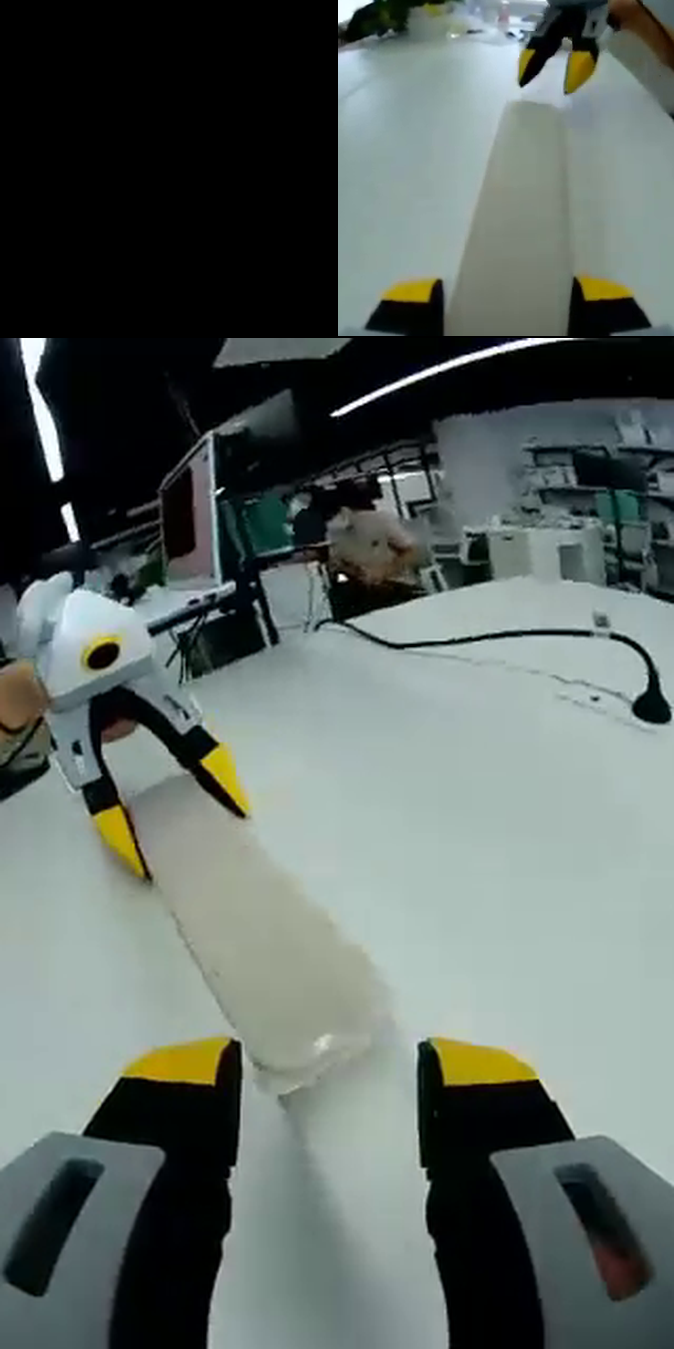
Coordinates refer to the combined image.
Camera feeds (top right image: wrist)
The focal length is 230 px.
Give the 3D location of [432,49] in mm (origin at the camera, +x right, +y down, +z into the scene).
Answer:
(-203, -331, 560)

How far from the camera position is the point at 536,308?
8.6cm

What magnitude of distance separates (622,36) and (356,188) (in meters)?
2.394

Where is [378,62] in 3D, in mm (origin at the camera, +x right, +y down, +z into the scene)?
(-326, -275, 484)

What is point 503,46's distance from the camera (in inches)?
23.14

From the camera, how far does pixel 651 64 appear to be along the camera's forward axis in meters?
1.791

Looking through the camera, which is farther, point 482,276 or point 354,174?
point 354,174

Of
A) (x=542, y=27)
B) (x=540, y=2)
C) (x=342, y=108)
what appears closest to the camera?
(x=542, y=27)

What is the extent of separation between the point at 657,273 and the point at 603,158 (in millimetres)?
126

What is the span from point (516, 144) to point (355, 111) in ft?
0.847

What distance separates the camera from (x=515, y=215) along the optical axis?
0.126 meters

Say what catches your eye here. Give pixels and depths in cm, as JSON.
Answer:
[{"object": "cutlery case", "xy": [513, 270], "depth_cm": 10.0}]

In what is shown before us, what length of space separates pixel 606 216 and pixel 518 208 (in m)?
0.079

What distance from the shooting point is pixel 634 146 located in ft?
0.790

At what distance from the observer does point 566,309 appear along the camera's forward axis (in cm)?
8.5

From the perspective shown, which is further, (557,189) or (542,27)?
(542,27)

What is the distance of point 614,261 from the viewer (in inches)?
5.29

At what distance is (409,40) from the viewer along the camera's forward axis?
0.714 m
